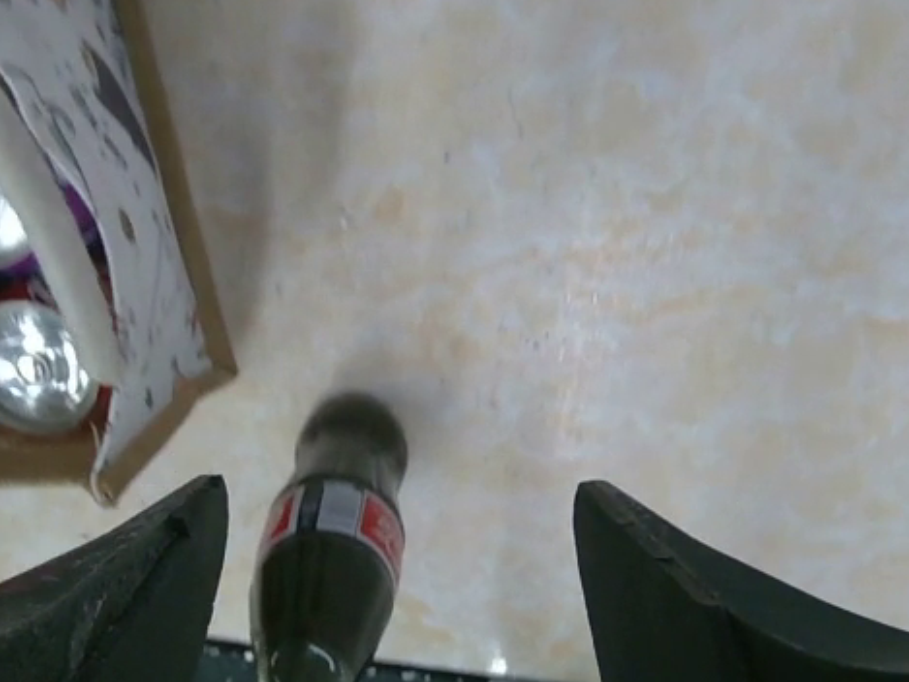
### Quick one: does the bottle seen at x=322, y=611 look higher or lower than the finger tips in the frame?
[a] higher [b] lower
b

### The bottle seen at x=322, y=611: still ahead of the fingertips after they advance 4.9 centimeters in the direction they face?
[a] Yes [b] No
b

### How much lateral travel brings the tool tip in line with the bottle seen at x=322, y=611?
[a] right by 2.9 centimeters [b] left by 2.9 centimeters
b

